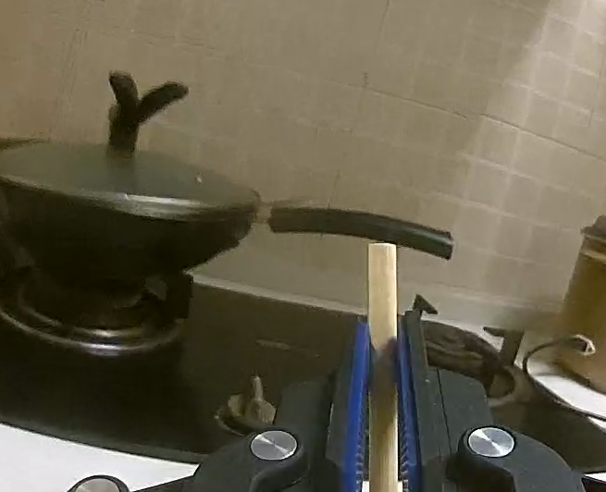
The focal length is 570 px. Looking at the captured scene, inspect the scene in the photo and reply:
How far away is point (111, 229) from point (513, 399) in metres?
0.474

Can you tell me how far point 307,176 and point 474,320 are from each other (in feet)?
1.282

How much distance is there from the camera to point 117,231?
0.447 metres

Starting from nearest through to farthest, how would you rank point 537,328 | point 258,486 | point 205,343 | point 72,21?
1. point 258,486
2. point 205,343
3. point 72,21
4. point 537,328

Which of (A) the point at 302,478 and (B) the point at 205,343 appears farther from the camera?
(B) the point at 205,343

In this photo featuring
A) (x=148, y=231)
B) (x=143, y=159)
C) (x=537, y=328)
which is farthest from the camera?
(x=537, y=328)

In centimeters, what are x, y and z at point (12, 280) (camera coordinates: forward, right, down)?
(54.7, -30.9, 4.2)

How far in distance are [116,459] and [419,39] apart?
2.460 feet

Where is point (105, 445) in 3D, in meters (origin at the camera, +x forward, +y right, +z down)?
(0.365, -0.141, 0.140)

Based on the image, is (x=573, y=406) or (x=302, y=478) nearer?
(x=302, y=478)

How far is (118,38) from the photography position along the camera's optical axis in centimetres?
76.2

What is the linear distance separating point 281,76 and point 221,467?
79.7 cm

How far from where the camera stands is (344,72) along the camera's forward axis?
2.755 feet

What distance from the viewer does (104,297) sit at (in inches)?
21.39

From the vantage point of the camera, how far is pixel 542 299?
100.7cm

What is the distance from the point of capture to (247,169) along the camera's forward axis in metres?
0.846

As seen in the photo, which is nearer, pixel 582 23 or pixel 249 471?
pixel 249 471

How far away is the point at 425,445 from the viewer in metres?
0.080

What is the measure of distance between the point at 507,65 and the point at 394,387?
90.4cm

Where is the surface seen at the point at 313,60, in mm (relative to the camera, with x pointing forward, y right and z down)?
(825, 11, -278)

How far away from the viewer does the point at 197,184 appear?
19.85 inches

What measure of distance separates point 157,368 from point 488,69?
2.327 ft

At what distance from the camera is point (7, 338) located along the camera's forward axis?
0.455 meters
